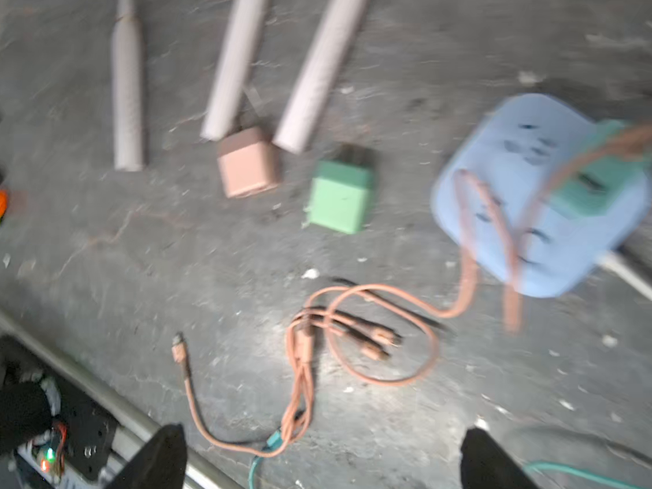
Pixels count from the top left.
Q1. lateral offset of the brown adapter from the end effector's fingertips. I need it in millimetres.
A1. 64 left

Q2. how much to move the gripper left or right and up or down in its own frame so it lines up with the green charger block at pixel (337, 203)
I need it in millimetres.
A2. 5 right, 26 down

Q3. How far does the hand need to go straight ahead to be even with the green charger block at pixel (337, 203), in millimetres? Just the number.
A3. 194

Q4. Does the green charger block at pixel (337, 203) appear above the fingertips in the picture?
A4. yes

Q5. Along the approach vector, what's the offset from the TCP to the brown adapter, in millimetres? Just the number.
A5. 231

